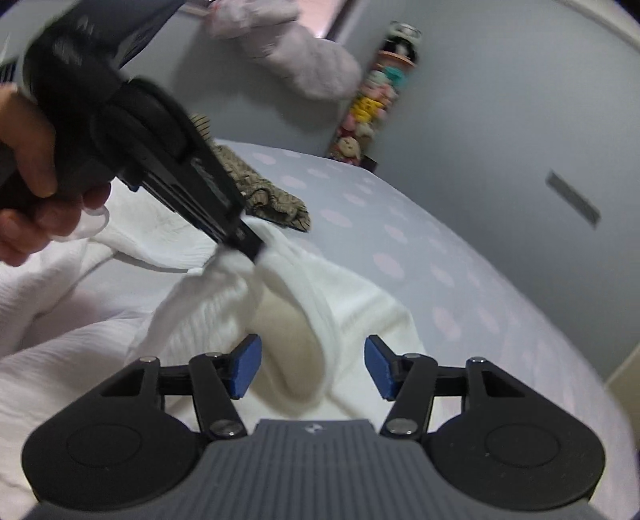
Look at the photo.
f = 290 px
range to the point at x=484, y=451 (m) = 0.04
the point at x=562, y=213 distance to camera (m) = 1.18
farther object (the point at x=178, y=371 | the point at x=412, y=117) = point at x=412, y=117
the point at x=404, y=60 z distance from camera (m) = 1.72
